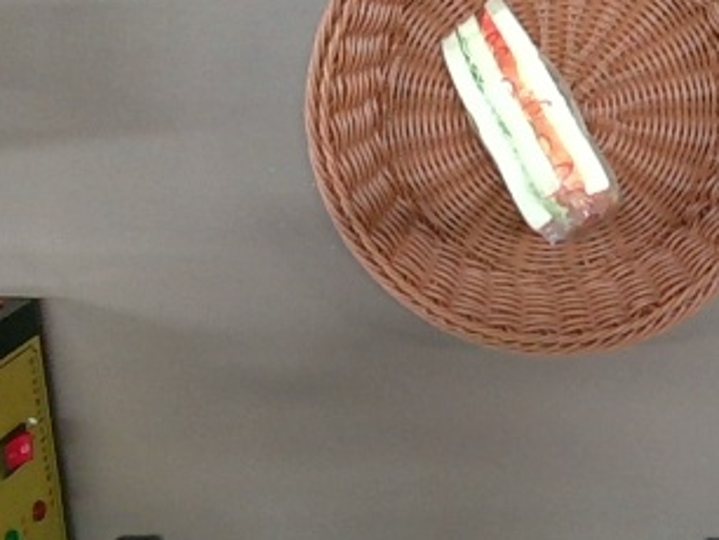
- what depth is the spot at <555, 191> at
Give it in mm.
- The distance between the lens and the spot at <555, 191> is 463mm.
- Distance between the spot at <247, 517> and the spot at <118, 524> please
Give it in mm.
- The spot at <247, 517> and the spot at <118, 524> sit about 97mm from each other.
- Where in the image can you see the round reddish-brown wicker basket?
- <386, 191>
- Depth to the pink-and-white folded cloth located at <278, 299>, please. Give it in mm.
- I can't answer that: there isn't a pink-and-white folded cloth in the photo.
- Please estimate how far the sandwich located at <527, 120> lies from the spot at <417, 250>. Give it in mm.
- The spot at <417, 250> lies at a distance from the sandwich located at <527, 120> of about 133mm.
